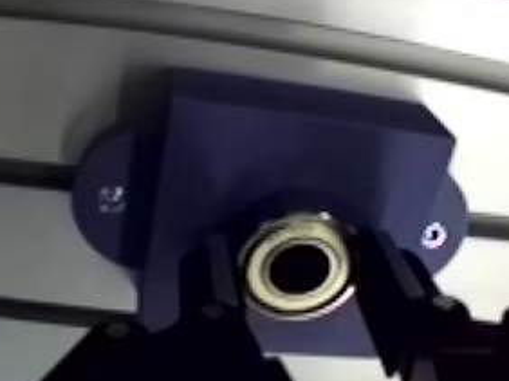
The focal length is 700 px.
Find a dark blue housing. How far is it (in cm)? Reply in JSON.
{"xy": [300, 152], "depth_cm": 17.0}
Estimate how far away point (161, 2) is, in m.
0.179
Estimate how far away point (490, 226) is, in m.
0.217
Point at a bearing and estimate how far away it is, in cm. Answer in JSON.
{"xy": [304, 264], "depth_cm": 17.8}
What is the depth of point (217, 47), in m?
0.182
